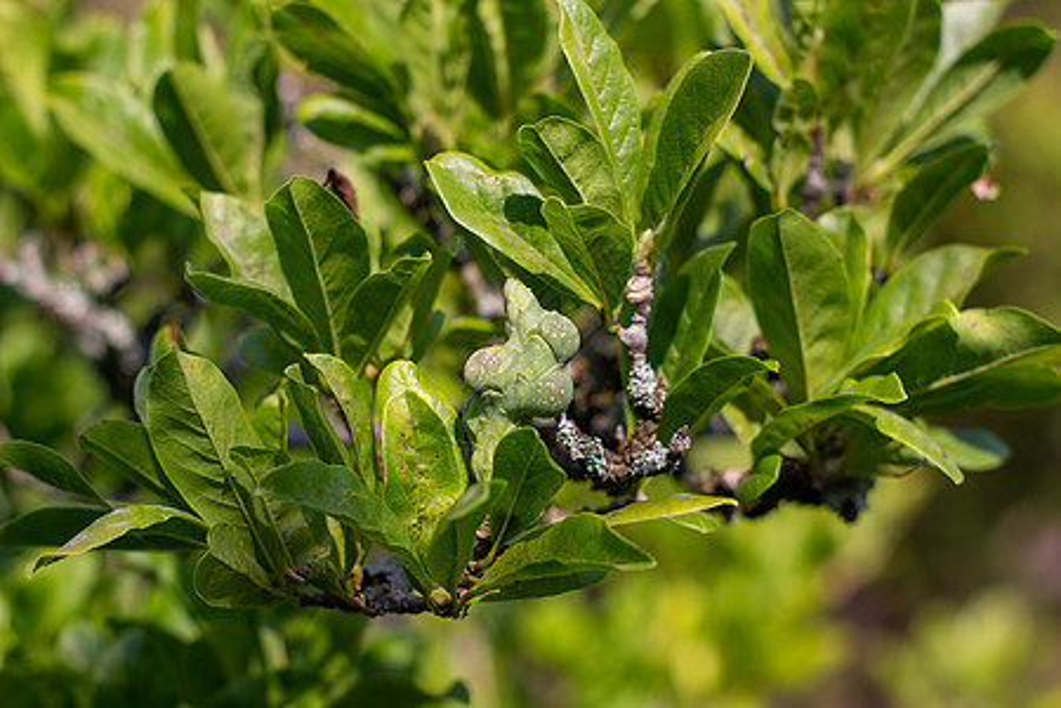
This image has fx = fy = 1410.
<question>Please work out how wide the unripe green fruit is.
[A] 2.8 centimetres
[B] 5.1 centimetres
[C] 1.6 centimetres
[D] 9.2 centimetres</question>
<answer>[A] 2.8 centimetres</answer>
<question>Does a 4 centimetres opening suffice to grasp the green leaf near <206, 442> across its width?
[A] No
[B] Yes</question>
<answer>[B] Yes</answer>
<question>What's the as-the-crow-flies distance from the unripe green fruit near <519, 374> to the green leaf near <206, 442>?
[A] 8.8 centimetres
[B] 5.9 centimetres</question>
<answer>[A] 8.8 centimetres</answer>
